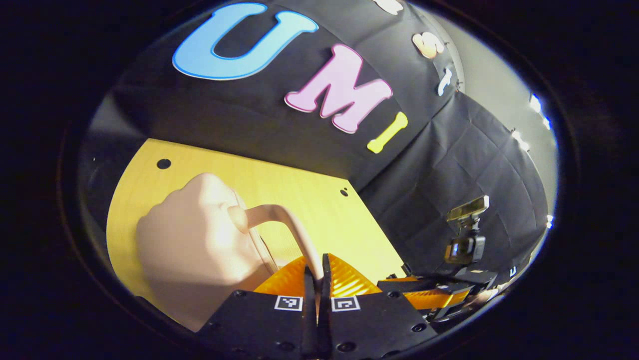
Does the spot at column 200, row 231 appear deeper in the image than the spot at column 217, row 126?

no

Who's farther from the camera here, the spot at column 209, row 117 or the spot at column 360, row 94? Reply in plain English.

Between the spot at column 209, row 117 and the spot at column 360, row 94, the object deeper in the scene is the spot at column 360, row 94.

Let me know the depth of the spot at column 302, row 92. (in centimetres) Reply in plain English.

In this image, the depth of the spot at column 302, row 92 is roughly 42.9 cm.

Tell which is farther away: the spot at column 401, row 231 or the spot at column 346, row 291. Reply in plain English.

Of the spot at column 401, row 231 and the spot at column 346, row 291, the camera is farther from the spot at column 401, row 231.

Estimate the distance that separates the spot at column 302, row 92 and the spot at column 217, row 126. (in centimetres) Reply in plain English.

The distance separating the spot at column 302, row 92 and the spot at column 217, row 126 is roughly 30.6 cm.

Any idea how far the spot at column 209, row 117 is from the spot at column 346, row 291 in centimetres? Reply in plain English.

Straight-line distance, the spot at column 209, row 117 to the spot at column 346, row 291: 57.3 cm.

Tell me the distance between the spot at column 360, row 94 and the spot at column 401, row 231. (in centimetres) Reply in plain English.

The spot at column 360, row 94 and the spot at column 401, row 231 are 112.7 cm apart.

